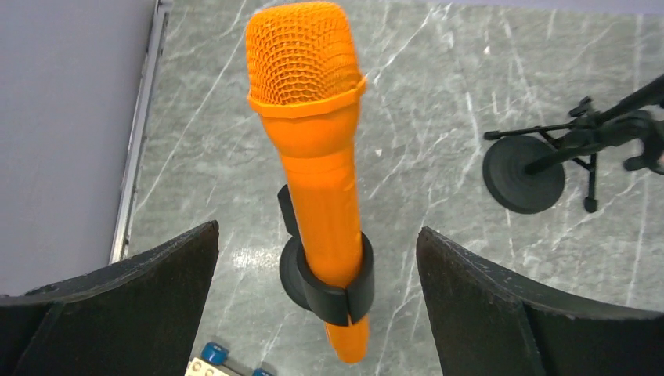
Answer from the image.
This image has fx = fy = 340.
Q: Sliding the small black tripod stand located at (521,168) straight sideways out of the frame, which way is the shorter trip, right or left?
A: right
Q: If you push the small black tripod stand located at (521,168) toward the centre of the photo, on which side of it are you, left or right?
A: right
